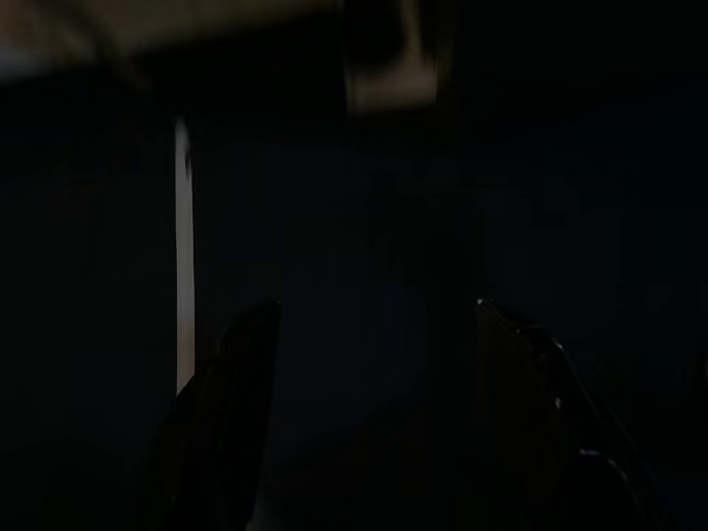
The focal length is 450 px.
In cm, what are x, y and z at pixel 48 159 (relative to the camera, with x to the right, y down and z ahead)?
(-58.1, -19.4, 83.9)

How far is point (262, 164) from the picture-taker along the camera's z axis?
765 mm

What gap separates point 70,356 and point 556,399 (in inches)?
34.51

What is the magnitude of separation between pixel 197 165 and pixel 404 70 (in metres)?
0.39

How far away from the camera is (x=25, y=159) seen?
84.7 centimetres

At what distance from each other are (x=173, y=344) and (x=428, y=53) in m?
0.64

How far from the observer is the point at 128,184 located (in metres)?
0.80

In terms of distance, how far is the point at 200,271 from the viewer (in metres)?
0.74

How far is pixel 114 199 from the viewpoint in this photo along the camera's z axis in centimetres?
80.1

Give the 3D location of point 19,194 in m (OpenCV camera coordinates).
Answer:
(-0.633, -0.129, 0.836)

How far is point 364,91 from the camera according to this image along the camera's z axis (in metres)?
0.76

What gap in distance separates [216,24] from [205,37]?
3.1 cm

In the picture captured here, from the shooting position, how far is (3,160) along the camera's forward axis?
2.803ft

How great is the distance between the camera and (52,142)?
0.84 m

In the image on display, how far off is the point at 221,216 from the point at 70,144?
0.35 m

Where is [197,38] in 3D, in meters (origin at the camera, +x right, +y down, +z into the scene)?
(-0.298, -0.418, 0.832)

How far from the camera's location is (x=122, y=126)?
0.82m

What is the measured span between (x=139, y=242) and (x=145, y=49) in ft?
1.23
